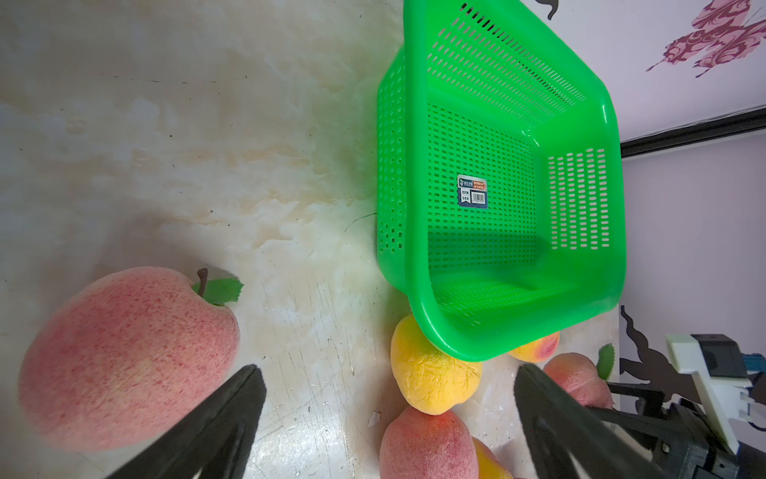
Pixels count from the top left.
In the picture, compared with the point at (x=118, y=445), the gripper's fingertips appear higher.
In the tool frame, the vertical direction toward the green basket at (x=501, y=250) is down.
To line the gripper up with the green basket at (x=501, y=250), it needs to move 15 cm to the right.
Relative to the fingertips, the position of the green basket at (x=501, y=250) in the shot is higher.
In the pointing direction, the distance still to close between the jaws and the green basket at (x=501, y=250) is 24 cm.
